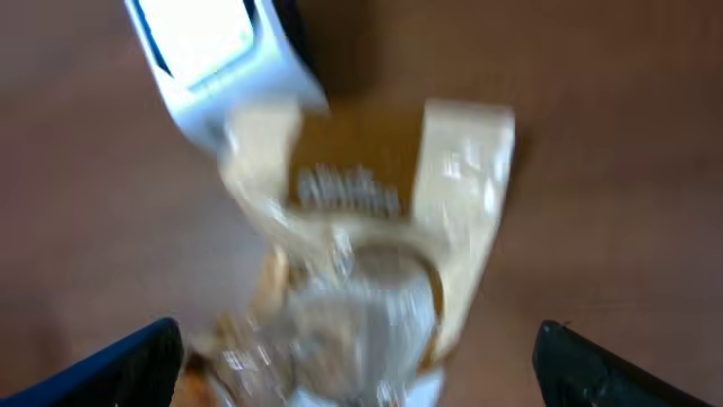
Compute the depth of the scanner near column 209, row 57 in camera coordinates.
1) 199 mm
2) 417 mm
1) 199 mm

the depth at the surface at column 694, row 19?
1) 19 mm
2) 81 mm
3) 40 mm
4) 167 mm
4) 167 mm

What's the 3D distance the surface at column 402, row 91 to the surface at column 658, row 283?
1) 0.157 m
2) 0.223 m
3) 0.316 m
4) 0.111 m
1) 0.157 m

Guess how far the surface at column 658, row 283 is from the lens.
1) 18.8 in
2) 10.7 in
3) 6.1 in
3) 6.1 in

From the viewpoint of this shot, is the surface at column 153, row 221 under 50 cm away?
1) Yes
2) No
1) Yes

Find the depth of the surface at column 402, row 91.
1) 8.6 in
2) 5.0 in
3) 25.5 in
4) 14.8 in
1) 8.6 in

